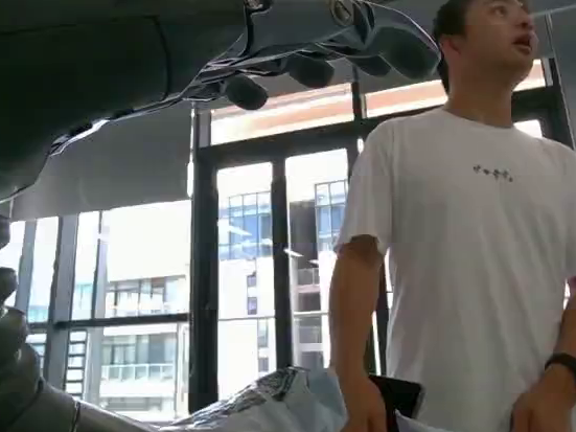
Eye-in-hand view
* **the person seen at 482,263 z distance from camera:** 0.696 m.
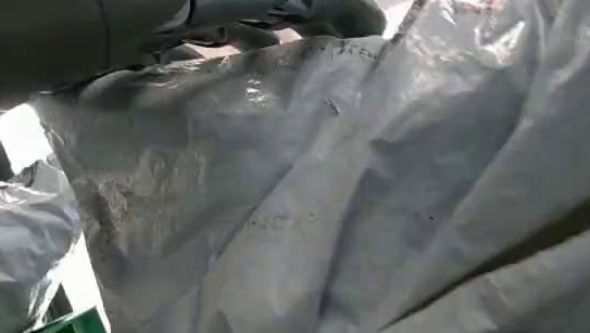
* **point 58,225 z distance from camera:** 0.234 m.
